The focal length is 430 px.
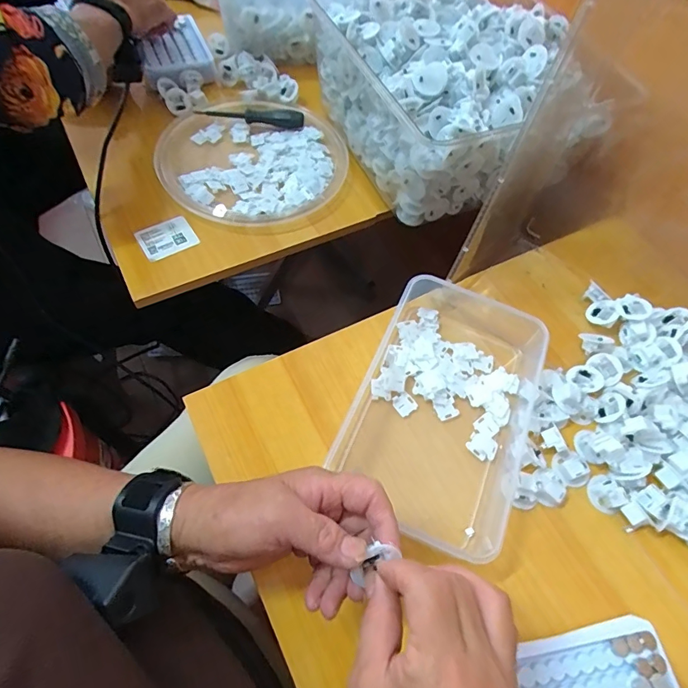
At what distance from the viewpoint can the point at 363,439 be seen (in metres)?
0.398

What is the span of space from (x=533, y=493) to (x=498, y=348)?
0.154 meters

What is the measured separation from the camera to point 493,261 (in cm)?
51.5

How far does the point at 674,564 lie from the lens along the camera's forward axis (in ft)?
1.198

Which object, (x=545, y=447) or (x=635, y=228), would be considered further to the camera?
(x=635, y=228)

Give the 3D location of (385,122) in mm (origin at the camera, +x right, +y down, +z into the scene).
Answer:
(46, -246, 479)

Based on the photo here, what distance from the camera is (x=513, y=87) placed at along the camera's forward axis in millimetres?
468

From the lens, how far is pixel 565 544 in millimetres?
369

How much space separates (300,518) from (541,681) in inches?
8.61

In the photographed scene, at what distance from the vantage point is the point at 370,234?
0.896 metres

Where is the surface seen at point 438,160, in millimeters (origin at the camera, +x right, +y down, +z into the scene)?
(94, -183, 429)

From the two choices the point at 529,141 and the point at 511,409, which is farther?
the point at 529,141

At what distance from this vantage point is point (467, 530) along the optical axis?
1.184 ft

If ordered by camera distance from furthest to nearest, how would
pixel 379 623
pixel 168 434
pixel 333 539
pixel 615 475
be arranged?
pixel 168 434 → pixel 615 475 → pixel 333 539 → pixel 379 623

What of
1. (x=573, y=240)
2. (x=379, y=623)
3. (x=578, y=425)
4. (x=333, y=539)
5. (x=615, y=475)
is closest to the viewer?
(x=379, y=623)

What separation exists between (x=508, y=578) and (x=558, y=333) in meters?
0.262

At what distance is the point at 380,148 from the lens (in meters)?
0.499

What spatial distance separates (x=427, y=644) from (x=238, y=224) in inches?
17.63

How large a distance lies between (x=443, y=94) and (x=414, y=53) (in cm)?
7.3

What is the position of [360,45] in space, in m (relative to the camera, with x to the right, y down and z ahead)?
(0.019, -0.340, 0.491)

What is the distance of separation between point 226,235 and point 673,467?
50.4cm

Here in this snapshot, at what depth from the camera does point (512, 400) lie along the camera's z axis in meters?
0.419

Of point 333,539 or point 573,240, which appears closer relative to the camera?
point 333,539
